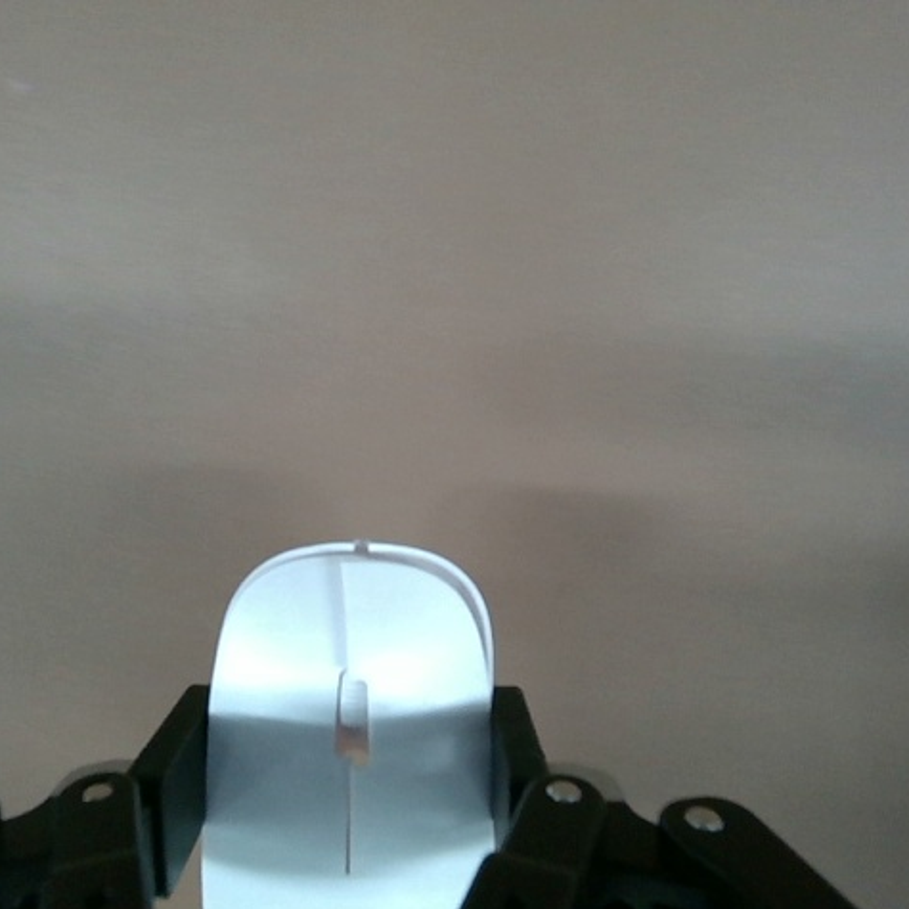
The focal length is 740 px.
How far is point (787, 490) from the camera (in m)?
0.240
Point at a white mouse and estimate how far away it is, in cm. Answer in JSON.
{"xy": [347, 779], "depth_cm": 13.8}
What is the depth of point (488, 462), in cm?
24.7
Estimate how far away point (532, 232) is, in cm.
23.2
